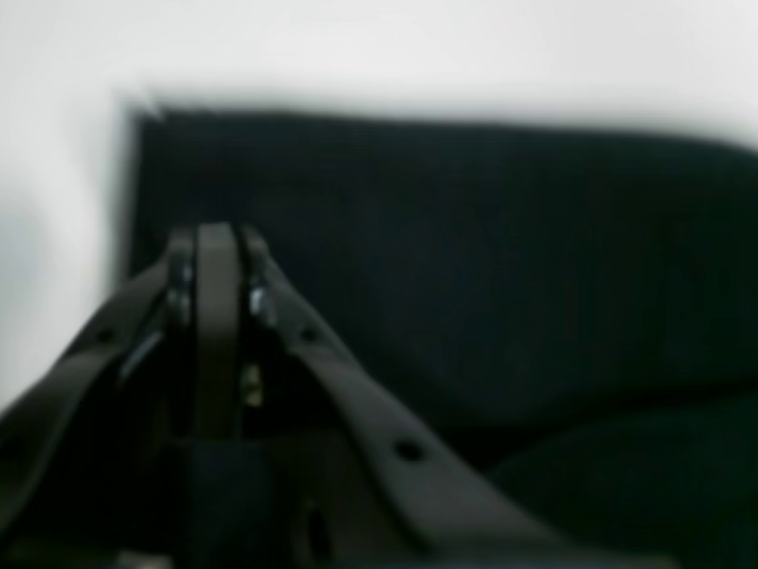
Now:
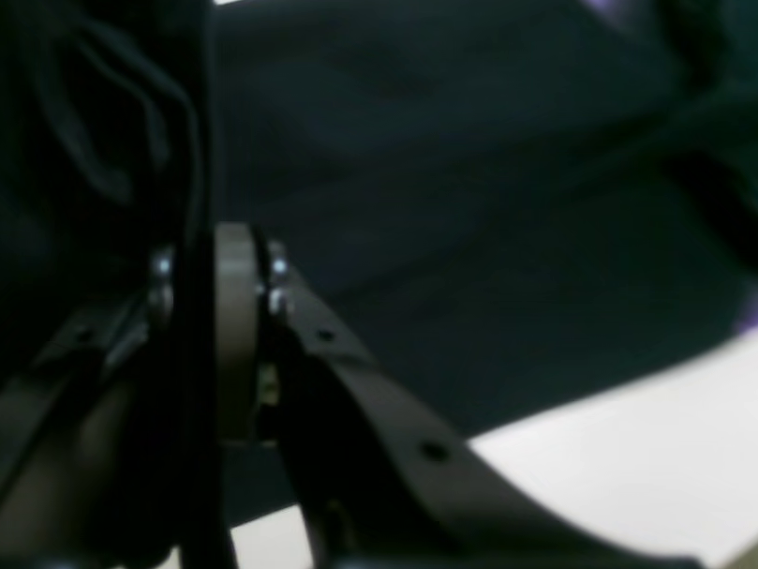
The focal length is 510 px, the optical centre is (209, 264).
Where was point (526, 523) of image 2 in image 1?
on the gripper
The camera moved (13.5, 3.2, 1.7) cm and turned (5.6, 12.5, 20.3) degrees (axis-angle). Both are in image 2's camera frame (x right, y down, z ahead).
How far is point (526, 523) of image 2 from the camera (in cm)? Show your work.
In image 1: it moves with the camera, so can't triangulate
Estimated depth: about 5.1 cm
